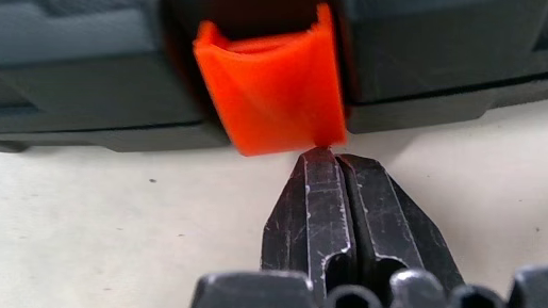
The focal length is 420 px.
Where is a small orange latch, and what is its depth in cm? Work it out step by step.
Pixel: (274, 84)
Endpoints: (210, 91), (338, 73)
Size in the image = sqrt((338 - 210)^2 + (91 - 73)^2) = 129 px
Physical size ≈ 2.3 cm
Depth = focal length * physical size / size in the image = 420 * 2.3 / 129 = 7.5 cm
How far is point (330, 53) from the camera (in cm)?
7.1
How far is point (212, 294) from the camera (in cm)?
5.1
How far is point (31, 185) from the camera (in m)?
0.128
